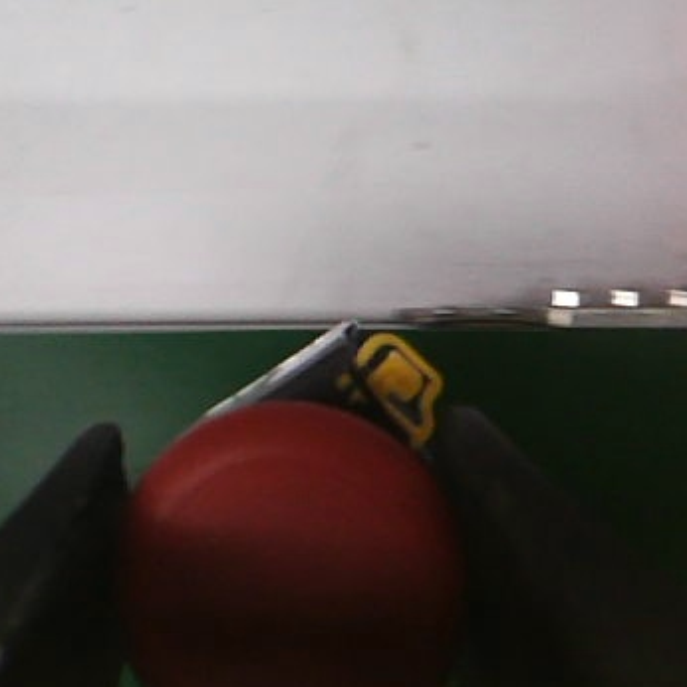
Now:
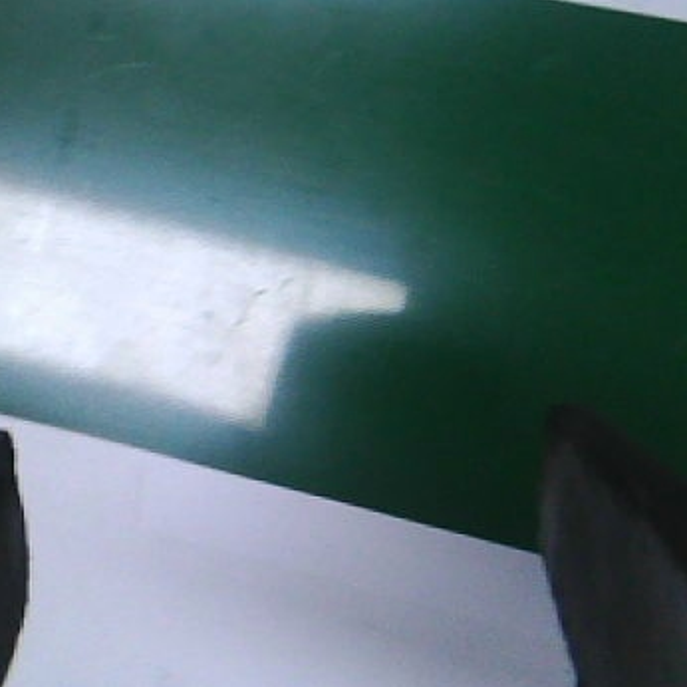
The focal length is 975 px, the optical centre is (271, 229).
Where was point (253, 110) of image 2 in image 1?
out of view
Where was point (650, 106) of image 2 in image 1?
hidden
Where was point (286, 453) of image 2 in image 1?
out of view
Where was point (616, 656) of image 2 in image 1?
on the gripper
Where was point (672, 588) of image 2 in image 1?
on the gripper
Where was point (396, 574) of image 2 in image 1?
out of view
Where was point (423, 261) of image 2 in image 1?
hidden
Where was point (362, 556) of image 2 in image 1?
out of view
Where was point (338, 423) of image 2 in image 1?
out of view
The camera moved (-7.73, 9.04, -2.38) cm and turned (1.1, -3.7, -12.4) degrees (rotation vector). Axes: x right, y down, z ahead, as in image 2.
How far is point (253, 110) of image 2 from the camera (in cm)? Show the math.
Same point in image 1: out of view, so can't triangulate
Depth by eye ≈ 27.1 cm
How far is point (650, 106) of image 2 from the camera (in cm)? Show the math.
Same point in image 1: hidden, so can't triangulate
Depth by eye ≈ 26.1 cm
